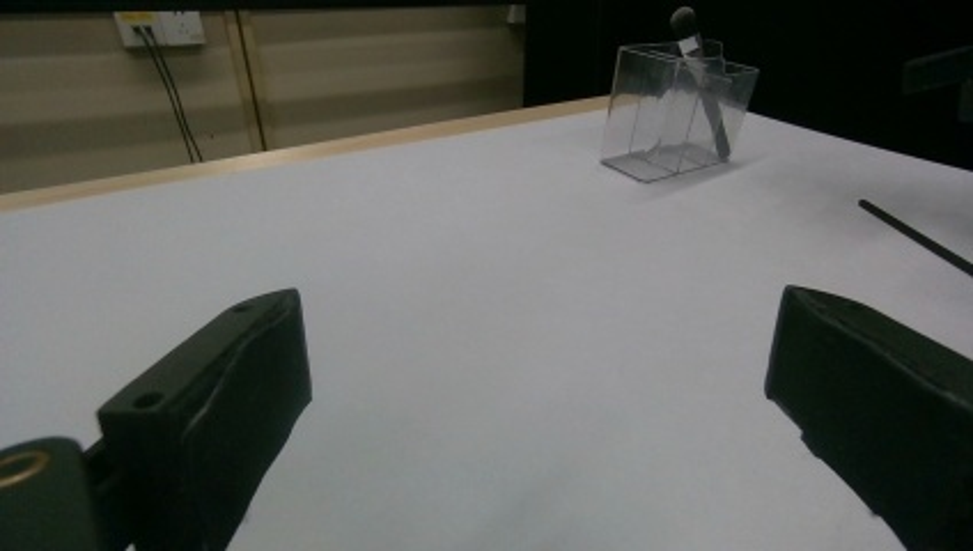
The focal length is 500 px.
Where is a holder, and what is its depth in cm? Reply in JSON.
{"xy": [680, 97], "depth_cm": 39.6}
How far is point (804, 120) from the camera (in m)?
0.859
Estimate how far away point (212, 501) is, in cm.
6.5
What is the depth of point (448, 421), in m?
0.209
